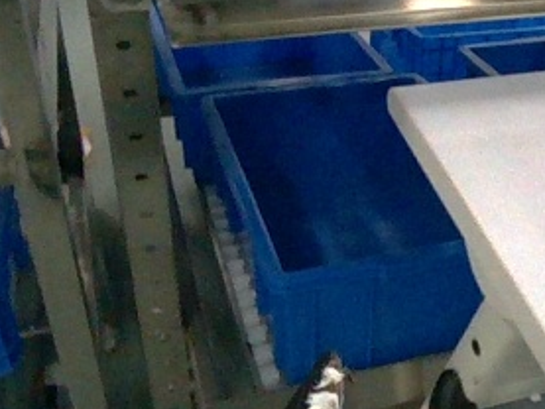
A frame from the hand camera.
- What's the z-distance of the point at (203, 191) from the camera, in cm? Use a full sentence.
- In camera coordinates, the point at (203, 191) has a depth of 123.9cm.
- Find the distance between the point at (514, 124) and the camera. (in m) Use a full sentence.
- The distance from the camera to the point at (514, 124) is 0.629m.
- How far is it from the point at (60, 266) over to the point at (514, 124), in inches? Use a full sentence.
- From the point at (60, 266) to the point at (514, 124) it is 17.9in.
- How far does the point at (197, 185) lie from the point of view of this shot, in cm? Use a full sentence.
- In this image, the depth of the point at (197, 185) is roughly 125.1cm.
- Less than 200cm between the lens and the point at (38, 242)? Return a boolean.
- true
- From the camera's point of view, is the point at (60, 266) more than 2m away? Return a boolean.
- false
